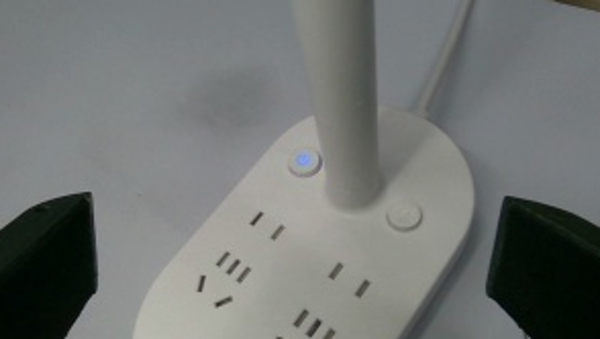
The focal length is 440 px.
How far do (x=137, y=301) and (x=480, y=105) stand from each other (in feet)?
0.69

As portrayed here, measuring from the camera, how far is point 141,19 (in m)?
0.35

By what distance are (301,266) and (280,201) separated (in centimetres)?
3.4

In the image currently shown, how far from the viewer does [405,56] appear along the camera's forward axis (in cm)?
28.0

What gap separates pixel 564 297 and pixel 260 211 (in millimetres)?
138

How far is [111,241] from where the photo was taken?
9.61 inches

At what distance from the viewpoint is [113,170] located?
27.3 cm

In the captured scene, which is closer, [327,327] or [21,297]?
[21,297]

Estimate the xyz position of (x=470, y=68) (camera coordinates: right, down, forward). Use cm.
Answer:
(9.5, -5.7, 26.6)

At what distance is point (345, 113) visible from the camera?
14.6 cm

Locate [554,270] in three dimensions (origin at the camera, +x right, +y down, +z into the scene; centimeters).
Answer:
(4.5, 1.8, 8.4)

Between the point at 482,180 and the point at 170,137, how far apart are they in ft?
0.59

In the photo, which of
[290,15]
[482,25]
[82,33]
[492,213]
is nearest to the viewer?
[492,213]

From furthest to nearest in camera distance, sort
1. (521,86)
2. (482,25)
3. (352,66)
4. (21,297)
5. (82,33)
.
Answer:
(82,33) → (482,25) → (521,86) → (352,66) → (21,297)

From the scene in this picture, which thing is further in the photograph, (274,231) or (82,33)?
(82,33)

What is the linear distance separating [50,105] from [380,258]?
0.27 meters

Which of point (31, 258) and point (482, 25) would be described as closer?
point (31, 258)

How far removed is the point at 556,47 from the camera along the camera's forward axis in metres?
0.26

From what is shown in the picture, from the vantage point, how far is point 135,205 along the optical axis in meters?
0.26

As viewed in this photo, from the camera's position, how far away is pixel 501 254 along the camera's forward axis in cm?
9.6

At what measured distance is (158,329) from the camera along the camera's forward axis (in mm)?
181

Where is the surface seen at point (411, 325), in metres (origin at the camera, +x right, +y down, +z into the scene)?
(0.043, 0.061, 0.178)

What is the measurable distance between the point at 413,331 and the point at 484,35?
0.589ft
